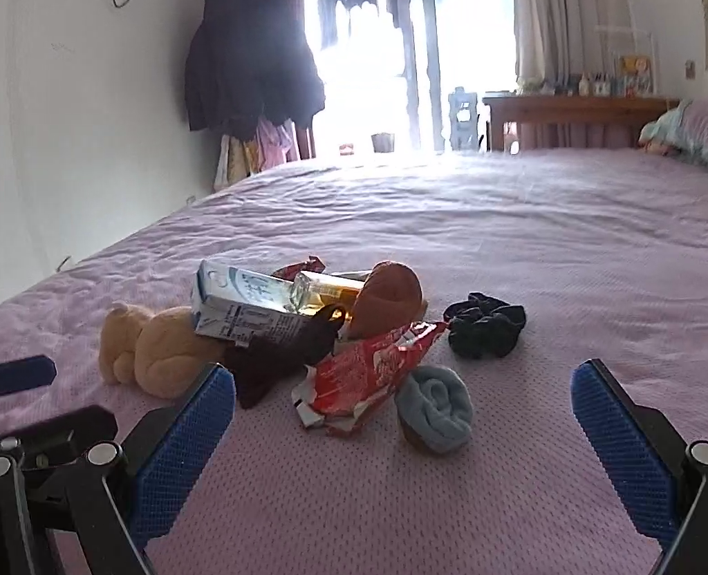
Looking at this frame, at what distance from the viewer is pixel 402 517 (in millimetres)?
200

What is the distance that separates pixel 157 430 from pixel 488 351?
27.6 cm

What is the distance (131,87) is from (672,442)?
2146 mm

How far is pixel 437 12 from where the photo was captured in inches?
89.61

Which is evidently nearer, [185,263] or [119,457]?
[119,457]

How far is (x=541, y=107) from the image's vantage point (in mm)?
1827

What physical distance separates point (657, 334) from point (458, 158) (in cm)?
112.1

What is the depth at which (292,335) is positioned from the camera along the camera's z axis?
1.117 ft

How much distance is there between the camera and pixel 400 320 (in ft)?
1.041

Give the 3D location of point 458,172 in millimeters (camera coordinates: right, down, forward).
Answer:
(275, -305, 1078)

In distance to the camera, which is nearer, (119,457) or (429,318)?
(119,457)

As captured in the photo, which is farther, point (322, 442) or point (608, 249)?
point (608, 249)

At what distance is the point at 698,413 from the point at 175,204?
2285mm

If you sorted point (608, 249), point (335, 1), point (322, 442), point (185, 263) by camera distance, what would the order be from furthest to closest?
point (335, 1), point (185, 263), point (608, 249), point (322, 442)

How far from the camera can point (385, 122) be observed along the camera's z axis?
2.739 meters

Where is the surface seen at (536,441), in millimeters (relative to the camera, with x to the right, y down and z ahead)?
(109, 98, 232)

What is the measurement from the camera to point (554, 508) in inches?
7.27

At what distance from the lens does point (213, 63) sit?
191.5 centimetres

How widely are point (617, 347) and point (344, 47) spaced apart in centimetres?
291.4

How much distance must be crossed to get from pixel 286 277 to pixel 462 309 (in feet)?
0.637

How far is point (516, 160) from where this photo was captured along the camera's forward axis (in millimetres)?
1236

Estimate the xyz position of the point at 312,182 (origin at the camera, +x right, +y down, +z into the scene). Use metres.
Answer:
(-0.116, -0.287, 1.141)

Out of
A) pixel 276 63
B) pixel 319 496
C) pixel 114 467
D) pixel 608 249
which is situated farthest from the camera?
pixel 276 63
